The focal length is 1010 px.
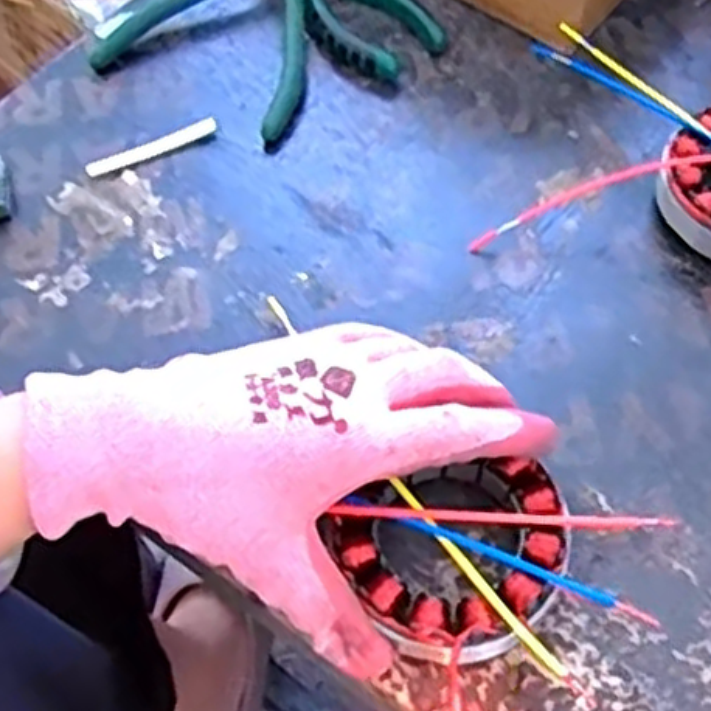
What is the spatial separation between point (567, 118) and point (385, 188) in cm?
10.5

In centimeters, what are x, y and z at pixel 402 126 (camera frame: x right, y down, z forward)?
(2.5, -11.9, 51.4)

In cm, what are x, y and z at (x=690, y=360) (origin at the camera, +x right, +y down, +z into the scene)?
(14.7, 0.2, 43.5)

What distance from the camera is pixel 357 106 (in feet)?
1.70

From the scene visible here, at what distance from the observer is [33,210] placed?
49.6 cm

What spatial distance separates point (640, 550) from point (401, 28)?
31.6 centimetres

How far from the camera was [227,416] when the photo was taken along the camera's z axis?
335 mm

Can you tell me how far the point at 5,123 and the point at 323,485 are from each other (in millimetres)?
296

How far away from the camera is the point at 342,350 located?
372 millimetres

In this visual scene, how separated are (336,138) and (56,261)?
148mm

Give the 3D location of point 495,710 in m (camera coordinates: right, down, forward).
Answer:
(0.051, 0.126, 0.368)

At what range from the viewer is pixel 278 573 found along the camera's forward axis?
345mm

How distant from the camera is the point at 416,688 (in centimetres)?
37.2

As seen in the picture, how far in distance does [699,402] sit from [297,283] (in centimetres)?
18.6

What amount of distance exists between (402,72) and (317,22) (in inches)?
2.13

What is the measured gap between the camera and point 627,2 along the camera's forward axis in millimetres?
557

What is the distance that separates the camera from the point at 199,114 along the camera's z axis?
0.52 metres

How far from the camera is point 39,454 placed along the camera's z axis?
317 millimetres
